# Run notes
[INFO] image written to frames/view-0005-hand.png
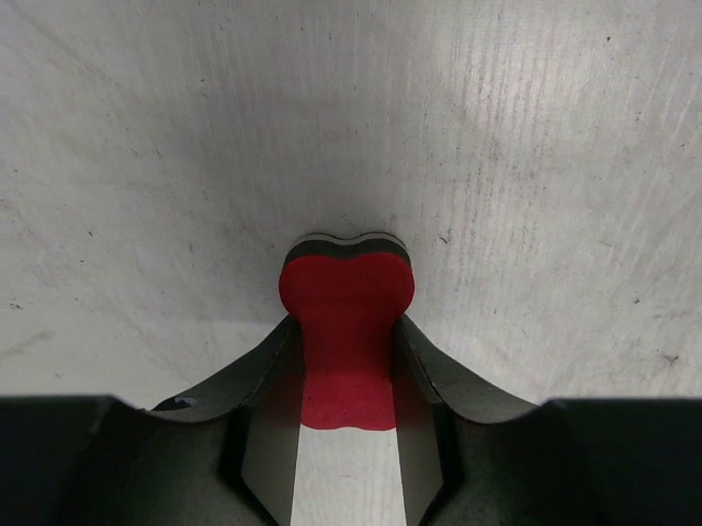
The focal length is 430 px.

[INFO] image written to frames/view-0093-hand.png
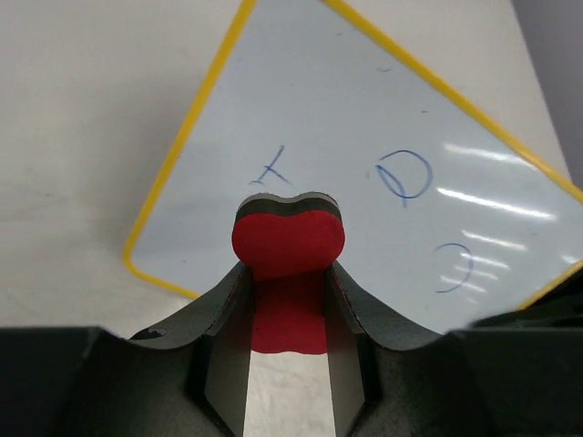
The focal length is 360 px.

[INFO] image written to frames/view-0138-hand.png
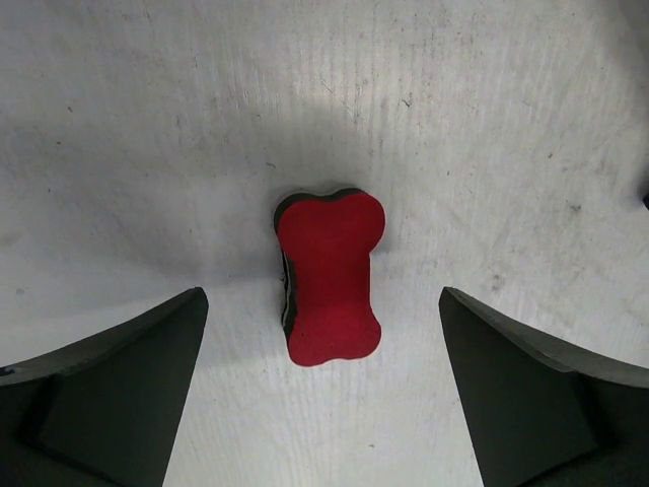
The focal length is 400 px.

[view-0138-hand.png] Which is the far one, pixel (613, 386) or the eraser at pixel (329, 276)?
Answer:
The eraser at pixel (329, 276).
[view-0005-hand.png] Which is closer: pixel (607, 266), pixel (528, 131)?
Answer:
Pixel (528, 131).
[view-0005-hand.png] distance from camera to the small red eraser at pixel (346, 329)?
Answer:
127 mm.
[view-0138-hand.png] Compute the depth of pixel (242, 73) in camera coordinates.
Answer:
131 mm.
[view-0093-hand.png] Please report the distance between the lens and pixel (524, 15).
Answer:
615 mm.
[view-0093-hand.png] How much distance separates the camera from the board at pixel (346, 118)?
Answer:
206 mm.
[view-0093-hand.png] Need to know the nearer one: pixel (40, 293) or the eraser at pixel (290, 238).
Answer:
The eraser at pixel (290, 238).
